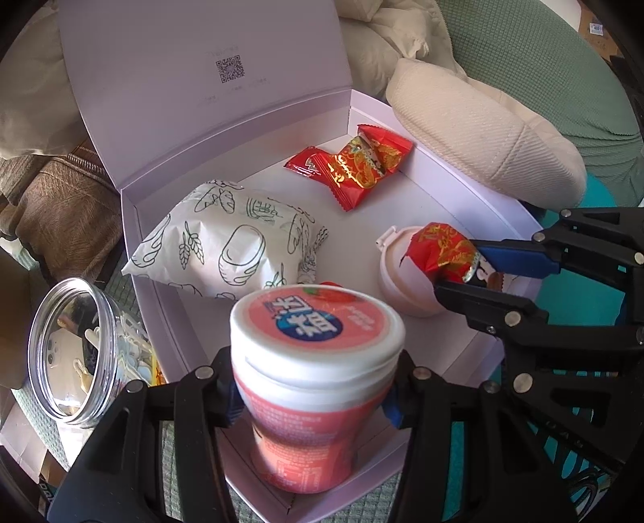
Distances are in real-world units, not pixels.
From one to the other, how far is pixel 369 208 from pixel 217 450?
0.177 meters

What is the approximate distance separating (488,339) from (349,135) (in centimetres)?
22.1

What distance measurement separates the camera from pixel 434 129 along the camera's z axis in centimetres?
11.9

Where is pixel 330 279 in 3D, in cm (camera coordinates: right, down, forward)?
(1.0, 1.4, 15.7)

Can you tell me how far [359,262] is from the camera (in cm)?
16.3

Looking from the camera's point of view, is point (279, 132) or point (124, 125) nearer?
point (124, 125)

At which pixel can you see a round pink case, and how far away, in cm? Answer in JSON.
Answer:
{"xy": [399, 281], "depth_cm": 13.5}

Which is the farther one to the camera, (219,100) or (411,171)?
(411,171)

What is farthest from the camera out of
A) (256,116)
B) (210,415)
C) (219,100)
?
(256,116)

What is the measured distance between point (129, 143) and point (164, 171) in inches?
1.43

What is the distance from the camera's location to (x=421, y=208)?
0.186m

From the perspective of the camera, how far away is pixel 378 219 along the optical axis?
18.0 cm

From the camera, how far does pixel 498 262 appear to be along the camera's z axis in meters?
0.102

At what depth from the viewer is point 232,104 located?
0.486 feet

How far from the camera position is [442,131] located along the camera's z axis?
115 millimetres

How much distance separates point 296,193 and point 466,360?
0.169 metres

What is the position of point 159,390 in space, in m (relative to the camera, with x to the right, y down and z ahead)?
(-0.055, 0.047, 0.067)

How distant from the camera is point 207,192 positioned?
0.381 feet
